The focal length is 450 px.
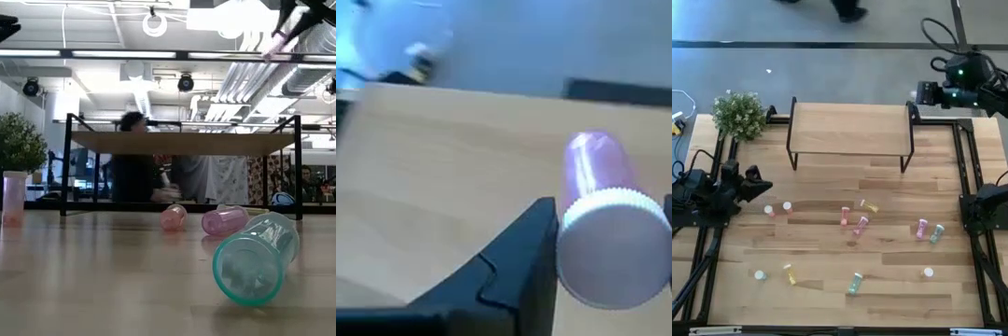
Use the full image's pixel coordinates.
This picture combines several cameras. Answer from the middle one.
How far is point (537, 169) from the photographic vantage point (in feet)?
1.211

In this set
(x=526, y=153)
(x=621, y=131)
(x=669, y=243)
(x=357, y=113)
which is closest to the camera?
(x=669, y=243)

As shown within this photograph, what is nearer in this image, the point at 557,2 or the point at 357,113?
the point at 357,113

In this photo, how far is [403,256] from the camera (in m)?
0.414

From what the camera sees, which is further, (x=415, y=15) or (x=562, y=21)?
(x=415, y=15)

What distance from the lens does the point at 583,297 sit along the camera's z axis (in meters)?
0.095

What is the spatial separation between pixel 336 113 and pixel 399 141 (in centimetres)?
21.0

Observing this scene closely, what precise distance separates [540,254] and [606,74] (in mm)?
1498

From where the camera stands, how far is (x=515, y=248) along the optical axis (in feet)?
0.256

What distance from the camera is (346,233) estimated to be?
0.460m

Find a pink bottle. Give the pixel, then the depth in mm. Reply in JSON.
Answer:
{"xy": [608, 227], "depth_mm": 90}

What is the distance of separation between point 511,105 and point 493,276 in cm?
34.5

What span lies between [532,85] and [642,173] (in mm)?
1359

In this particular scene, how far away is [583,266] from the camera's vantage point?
3.64 inches

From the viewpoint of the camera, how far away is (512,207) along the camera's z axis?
371 mm

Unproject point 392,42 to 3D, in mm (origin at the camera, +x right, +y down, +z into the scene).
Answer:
(-501, -582, 2113)

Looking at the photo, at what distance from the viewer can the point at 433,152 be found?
437 mm

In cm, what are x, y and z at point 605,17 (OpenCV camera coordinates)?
(37.1, -55.2, 156.8)
